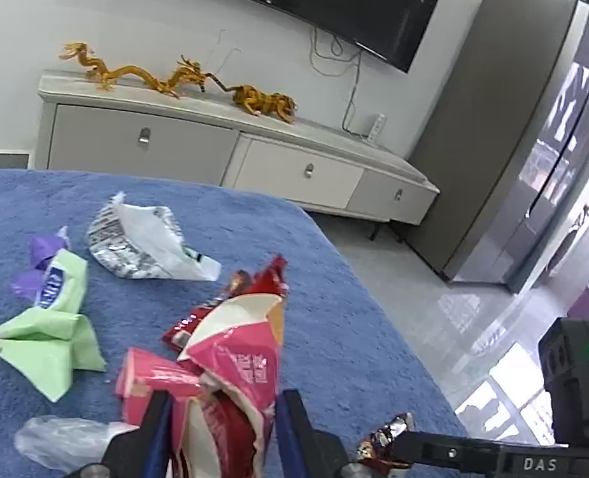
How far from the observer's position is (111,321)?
25.3 centimetres

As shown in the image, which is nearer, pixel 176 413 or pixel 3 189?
pixel 176 413

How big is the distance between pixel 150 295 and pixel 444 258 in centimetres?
191.4

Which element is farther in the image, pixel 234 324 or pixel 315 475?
pixel 234 324

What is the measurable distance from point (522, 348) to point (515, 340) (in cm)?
6.3

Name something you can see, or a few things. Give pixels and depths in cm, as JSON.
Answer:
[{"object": "silver-white bag", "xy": [135, 243], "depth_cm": 29.8}, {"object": "low white TV cabinet", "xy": [232, 147], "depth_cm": 126.5}, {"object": "crumpled red-and-white snack bag", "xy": [232, 372], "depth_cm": 10.8}, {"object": "pink box", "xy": [148, 378], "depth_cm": 18.8}, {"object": "green wrapper", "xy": [46, 339], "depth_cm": 18.7}]

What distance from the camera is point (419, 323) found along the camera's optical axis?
1497 millimetres

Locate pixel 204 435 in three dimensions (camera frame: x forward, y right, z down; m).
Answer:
(0.092, -0.023, 0.052)

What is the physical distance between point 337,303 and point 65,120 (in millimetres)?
930

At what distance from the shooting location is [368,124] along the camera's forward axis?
1896mm

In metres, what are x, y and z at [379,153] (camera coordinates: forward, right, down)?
(1.843, 0.416, -0.420)

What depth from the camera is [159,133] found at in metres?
1.098

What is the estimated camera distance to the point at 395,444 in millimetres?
215

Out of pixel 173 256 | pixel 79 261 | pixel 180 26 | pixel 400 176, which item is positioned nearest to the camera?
pixel 79 261

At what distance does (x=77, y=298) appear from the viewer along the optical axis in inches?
8.32

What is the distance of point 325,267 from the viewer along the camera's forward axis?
0.454 metres

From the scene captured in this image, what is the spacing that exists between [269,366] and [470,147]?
205.9 centimetres

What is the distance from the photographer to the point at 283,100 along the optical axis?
143.7 cm
